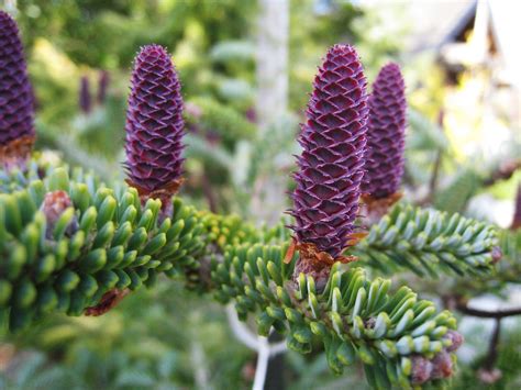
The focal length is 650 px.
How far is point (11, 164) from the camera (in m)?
0.20
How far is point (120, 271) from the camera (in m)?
0.16
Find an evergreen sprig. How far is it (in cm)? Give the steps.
Location: (430, 243)
Edges: (362, 241), (494, 247)
Size in the image = sqrt((494 - 362)**2 + (247 - 241)**2) = 132 px
Physical size ~ 4.0 cm
Depth = focal length * physical size / size in the image = 650 * 4.0 / 132 = 19.7 cm
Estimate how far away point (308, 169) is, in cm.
16.3
